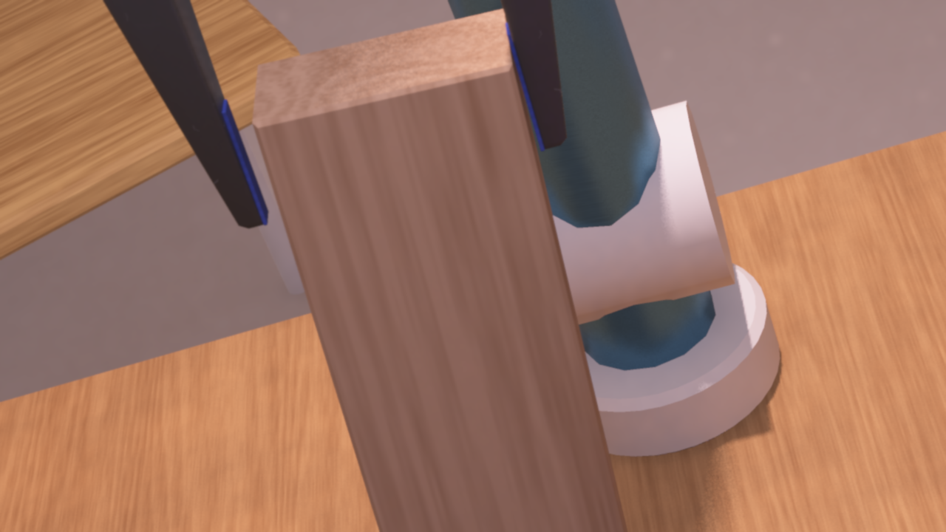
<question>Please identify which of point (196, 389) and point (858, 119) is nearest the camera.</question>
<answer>point (196, 389)</answer>
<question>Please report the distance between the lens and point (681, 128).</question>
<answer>about 87.8 cm</answer>
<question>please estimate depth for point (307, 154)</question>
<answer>about 44.7 cm</answer>
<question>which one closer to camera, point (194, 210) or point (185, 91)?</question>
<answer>point (185, 91)</answer>
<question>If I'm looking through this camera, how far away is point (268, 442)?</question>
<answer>about 102.3 cm</answer>
